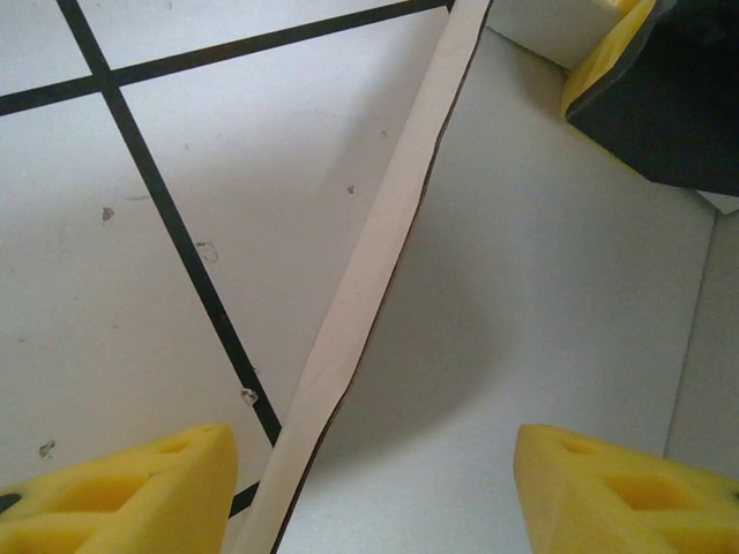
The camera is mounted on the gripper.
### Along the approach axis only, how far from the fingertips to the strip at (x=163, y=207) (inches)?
1.3 in

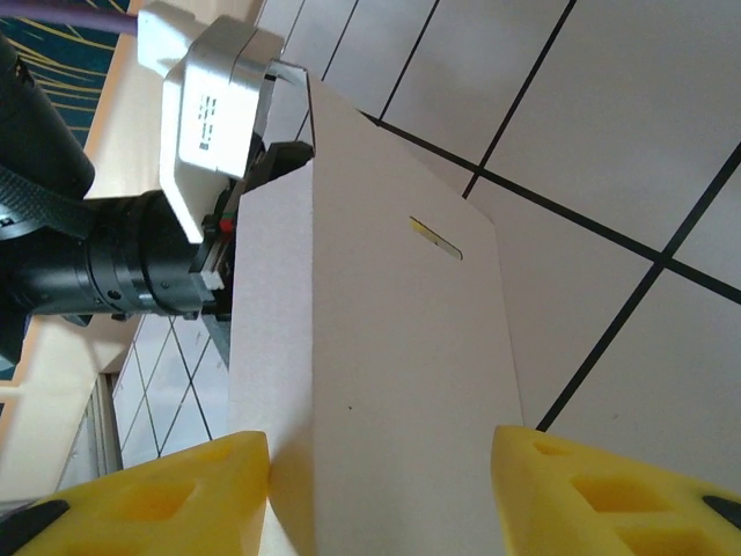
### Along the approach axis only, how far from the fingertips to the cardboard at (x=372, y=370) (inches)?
0.9 in

